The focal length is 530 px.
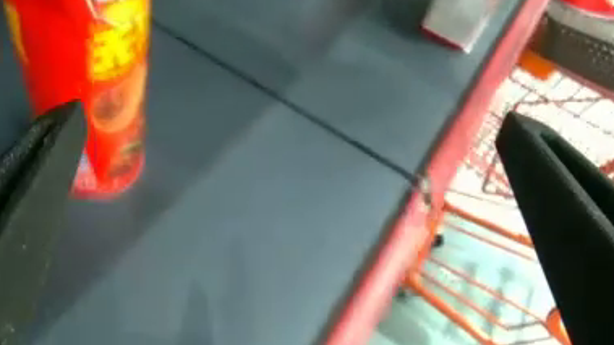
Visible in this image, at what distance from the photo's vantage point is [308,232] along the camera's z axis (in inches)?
14.23

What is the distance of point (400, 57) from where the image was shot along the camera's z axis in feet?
1.677

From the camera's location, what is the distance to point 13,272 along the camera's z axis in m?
0.084

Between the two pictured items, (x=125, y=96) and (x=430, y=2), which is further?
(x=430, y=2)

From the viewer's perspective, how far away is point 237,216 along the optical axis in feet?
1.163

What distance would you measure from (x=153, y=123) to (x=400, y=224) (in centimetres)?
19.4

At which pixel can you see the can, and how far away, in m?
(76, 18), 0.235 m

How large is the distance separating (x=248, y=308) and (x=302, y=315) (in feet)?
0.107

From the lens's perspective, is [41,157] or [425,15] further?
[425,15]

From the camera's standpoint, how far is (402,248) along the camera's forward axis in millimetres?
390

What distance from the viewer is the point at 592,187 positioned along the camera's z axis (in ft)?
0.340

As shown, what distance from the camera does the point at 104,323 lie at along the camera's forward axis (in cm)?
28.8

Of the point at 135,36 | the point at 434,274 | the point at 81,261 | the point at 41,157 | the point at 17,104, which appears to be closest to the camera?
the point at 41,157

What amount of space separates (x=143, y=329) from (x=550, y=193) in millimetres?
244

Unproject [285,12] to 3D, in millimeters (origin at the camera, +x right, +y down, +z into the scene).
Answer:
(-21, -155, 510)

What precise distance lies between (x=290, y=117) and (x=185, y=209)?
4.86 inches

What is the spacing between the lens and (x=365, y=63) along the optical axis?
0.492 meters

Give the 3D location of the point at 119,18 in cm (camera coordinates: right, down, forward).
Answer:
(-8.9, -7.2, 24.1)
